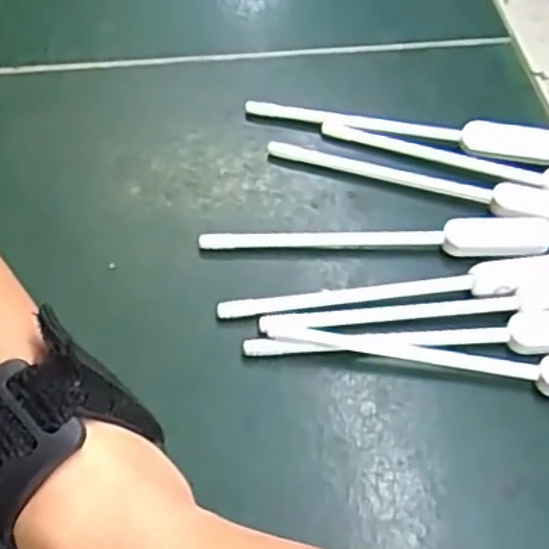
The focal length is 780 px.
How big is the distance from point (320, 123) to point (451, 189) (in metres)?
0.069

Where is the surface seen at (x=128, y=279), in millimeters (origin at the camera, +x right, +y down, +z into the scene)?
(-59, 2, 316)

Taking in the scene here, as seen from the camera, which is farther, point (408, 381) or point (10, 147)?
point (10, 147)

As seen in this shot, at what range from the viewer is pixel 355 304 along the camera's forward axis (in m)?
0.309

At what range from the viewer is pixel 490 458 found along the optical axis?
0.282 meters

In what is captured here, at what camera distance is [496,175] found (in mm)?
345

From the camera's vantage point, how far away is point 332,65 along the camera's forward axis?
39.4cm

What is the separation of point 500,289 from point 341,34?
0.170 metres

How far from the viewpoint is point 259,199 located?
343mm

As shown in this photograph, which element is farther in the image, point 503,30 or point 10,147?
point 503,30

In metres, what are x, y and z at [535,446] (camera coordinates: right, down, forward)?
(0.094, 0.062, 0.285)

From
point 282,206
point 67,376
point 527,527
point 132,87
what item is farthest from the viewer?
point 132,87

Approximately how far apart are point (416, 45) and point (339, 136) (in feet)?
0.265

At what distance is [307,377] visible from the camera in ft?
0.968

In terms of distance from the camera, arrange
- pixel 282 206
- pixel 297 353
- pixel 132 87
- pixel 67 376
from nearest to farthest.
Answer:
pixel 67 376, pixel 297 353, pixel 282 206, pixel 132 87

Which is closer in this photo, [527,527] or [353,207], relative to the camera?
[527,527]

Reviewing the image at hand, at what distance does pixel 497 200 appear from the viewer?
0.337m

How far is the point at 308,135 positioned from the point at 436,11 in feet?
0.375

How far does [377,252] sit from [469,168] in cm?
6.3

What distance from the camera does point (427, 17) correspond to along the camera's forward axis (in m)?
0.411

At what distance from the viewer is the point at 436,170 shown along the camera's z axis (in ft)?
1.152

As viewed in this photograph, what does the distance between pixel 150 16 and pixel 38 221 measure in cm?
14.0

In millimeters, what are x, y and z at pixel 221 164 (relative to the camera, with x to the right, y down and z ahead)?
(-24, -50, 355)
